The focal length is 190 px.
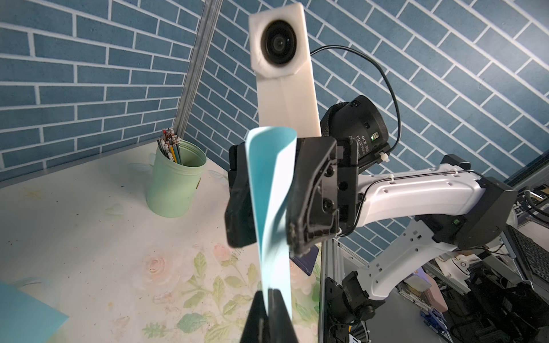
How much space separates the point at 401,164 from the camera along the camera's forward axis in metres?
0.61

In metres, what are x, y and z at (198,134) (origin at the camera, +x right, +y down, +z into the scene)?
(-0.287, -0.188, 0.782)

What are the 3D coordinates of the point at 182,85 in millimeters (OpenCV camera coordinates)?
(-302, -324, 673)

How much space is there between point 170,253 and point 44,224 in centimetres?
22.2

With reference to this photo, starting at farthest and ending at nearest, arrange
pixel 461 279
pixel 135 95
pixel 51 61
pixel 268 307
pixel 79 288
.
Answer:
pixel 461 279 > pixel 135 95 > pixel 51 61 > pixel 79 288 > pixel 268 307

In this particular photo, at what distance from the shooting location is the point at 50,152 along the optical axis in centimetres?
42.4

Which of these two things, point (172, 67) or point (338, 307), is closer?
point (338, 307)

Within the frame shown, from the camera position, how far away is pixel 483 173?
1.828 ft

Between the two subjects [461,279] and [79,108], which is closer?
[79,108]

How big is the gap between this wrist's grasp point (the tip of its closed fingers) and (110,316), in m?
0.36

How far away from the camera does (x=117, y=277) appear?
1.147ft

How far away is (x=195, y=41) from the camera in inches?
24.24

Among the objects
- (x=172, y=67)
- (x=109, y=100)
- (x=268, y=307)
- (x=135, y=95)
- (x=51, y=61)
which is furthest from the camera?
(x=172, y=67)

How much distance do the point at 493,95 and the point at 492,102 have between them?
1.6 cm

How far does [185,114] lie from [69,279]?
58.1 cm

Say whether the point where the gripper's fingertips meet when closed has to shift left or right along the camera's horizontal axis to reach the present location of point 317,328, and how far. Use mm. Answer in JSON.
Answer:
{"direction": "right", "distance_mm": 123}

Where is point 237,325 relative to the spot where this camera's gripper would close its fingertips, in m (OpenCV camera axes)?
(-0.063, 0.222, 0.298)

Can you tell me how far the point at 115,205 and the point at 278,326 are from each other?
20.22 inches

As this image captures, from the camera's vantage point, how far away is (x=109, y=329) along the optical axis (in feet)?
0.98

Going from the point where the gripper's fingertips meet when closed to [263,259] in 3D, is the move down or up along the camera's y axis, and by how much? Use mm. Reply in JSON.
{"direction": "up", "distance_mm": 20}

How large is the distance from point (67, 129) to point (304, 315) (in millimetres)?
690

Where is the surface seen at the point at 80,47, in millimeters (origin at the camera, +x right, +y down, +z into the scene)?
(-362, -246, 370)

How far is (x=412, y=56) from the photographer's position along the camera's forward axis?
49.9 cm

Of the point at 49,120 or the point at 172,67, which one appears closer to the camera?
the point at 49,120

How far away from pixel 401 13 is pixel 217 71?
0.54 meters

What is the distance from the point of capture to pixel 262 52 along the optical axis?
0.13 m

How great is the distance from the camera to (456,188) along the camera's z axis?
258 millimetres
